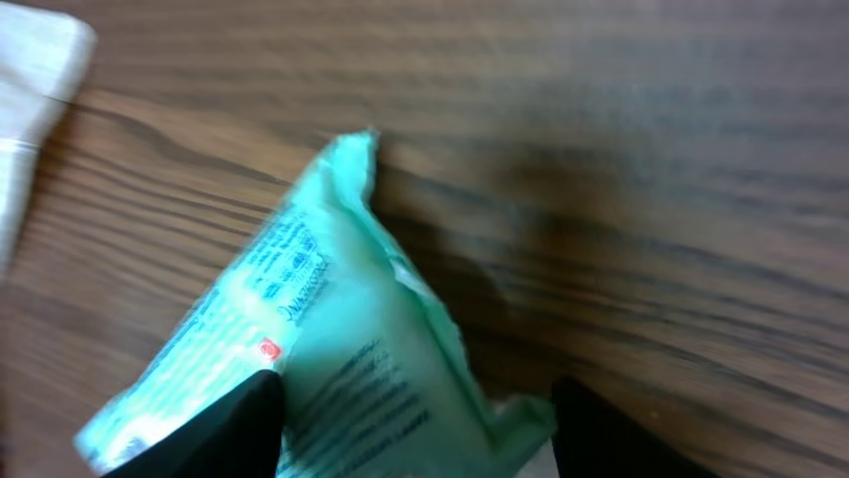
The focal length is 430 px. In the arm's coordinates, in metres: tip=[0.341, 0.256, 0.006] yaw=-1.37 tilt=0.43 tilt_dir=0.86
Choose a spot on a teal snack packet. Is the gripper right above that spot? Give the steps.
Teal snack packet: pixel (364, 312)
Spot straight below the gripper: (435, 370)
Gap right in the image ≈ -0.009 m
Gap up in the image ≈ 0.020 m
Image right, in the arm's axes = (cos(yaw), sin(yaw)) = (cos(-1.37), sin(-1.37)) = (0.199, -0.980)
Image up, in the arm's axes = (-sin(yaw), cos(yaw)) = (0.980, 0.199)
Move = gap right * image right + gap up * image up = -0.009 * (0.199, -0.980) + 0.020 * (0.980, 0.199) = (0.018, 0.013) m
Goal = tip + move = (0.341, 0.256) + (0.018, 0.013) = (0.359, 0.269) m
Distance to move = sqrt(0.018^2 + 0.013^2) = 0.022 m
Lined up (within 0.02 m)? 0.022 >= 0.02, so no
